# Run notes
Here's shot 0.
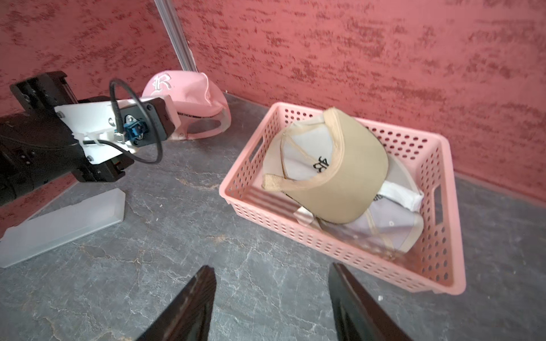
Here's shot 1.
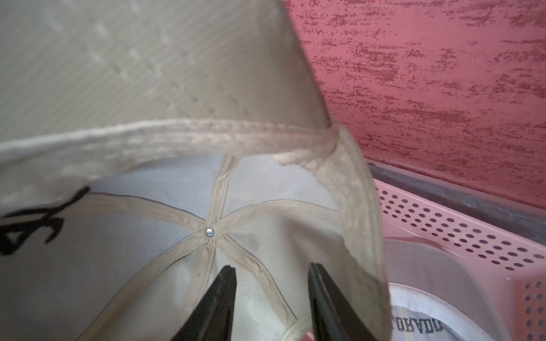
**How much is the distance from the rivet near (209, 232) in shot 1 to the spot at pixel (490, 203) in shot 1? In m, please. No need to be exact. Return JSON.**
{"estimate_m": 0.49}

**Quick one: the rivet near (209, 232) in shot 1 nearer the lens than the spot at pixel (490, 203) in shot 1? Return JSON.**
{"estimate": true}

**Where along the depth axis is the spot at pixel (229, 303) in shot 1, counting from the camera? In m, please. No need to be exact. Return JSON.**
{"estimate_m": 0.08}

